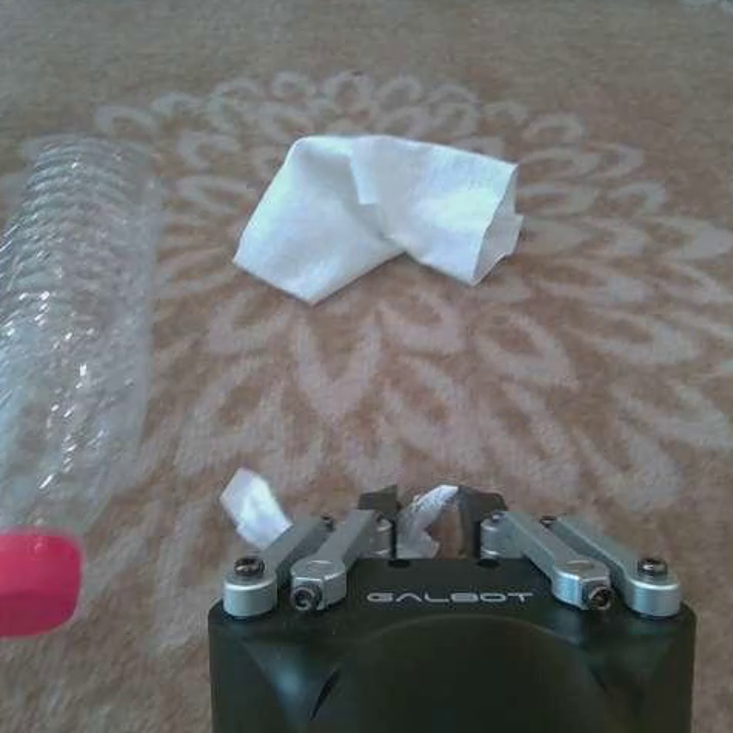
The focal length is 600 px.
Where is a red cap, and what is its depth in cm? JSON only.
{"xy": [14, 584], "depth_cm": 15.7}
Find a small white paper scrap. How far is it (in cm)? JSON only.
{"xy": [428, 515], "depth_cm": 20.9}
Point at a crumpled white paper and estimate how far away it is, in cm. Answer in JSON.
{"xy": [376, 211], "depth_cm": 30.3}
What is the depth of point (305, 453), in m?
0.237
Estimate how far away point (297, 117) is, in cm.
42.4
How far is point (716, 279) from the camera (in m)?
0.323
